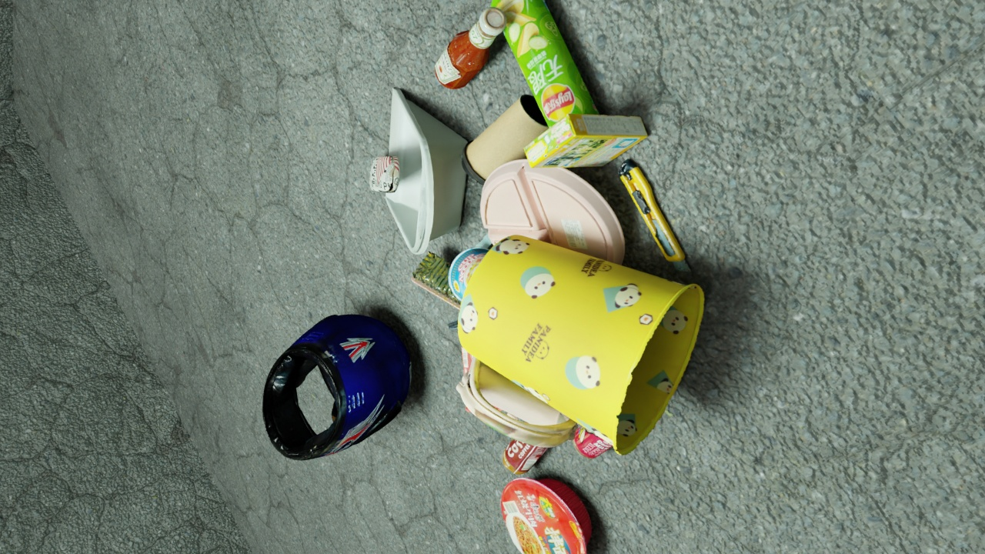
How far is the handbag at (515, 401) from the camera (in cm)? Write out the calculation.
Edge pixels: (463, 360), (573, 431)
Physical span parallel to the image plane ≈ 18.4 cm
Span in pixels = √((573 − 463)² + (431 − 360)²) = 131 px
Focal length ≈ 710 px
Depth = focal length × physical span / span in pixels = 710 × 18.4 / 131 = 99.7 cm
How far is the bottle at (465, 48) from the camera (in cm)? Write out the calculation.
Edge pixels: (499, 9), (443, 86)
Physical span parallel to the image plane ≈ 13.3 cm
Span in pixels = √((499 − 443)² + (86 − 9)²) = 95 px
Depth = focal length × physical span / span in pixels = 710 × 13.3 / 95 = 99.4 cm
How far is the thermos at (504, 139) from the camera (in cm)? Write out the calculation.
Edge pixels: (468, 174), (540, 111)
Physical span parallel to the image plane ≈ 14.0 cm
Span in pixels = √((540 − 468)² + (174 − 111)²) = 96 px
Depth = focal length × physical span / span in pixels = 710 × 14.0 / 96 = 103.5 cm
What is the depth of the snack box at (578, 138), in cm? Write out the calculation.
Edge pixels: (533, 140), (642, 140)
Physical span parallel to the image plane ≈ 13.8 cm
Span in pixels = 642 − 533 = 109 px
Depth = focal length × physical span / span in pixels = 710 × 13.8 / 109 = 89.9 cm
